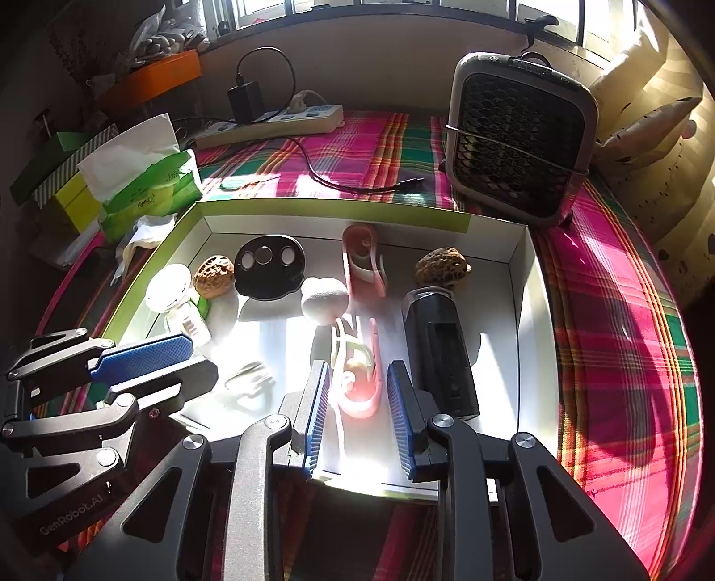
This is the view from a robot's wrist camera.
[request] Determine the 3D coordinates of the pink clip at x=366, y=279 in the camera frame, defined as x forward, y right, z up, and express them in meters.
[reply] (0.158, 0.006, 0.012)
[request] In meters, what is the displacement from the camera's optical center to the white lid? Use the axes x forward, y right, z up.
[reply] (0.137, -0.110, 0.009)
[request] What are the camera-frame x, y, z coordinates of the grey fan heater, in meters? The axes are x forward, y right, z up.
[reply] (0.137, 0.118, 0.123)
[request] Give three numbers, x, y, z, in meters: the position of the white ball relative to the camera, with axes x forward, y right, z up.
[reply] (0.138, -0.014, 0.000)
